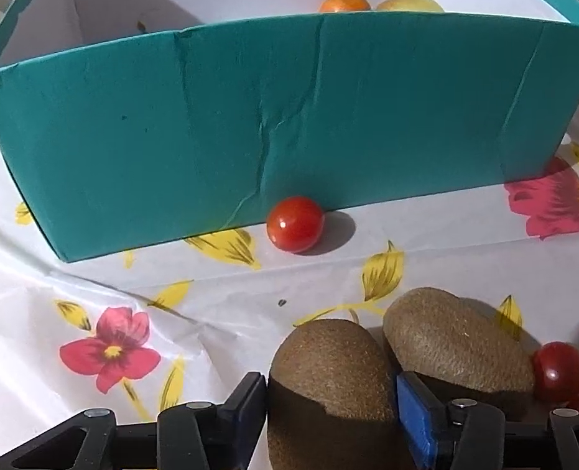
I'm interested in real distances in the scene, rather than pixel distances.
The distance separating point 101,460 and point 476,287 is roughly 184 mm.
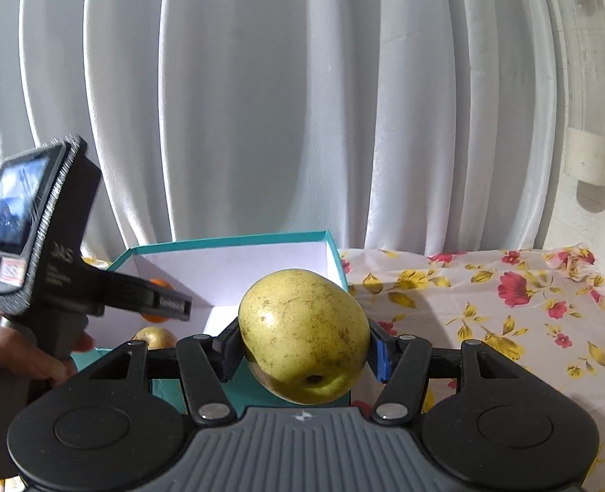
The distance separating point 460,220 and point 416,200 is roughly 105 mm.
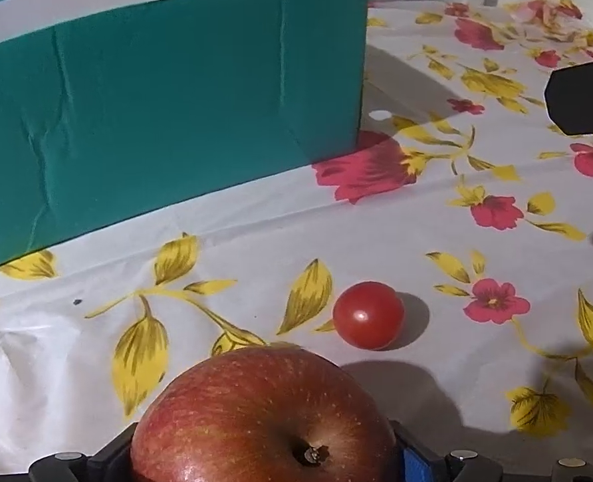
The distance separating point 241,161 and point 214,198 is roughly 24 mm.
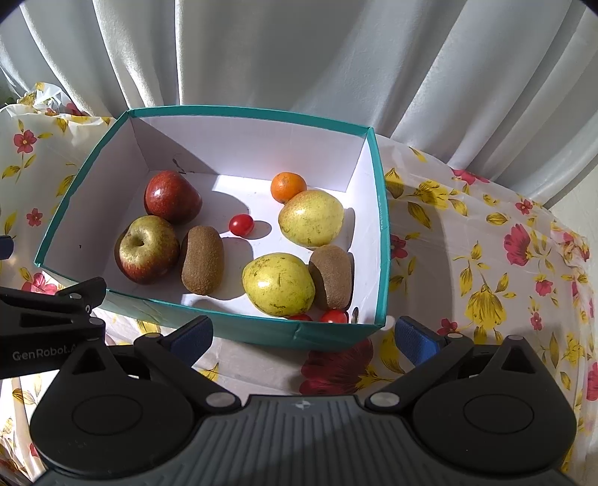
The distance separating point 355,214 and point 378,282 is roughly 124 mm.
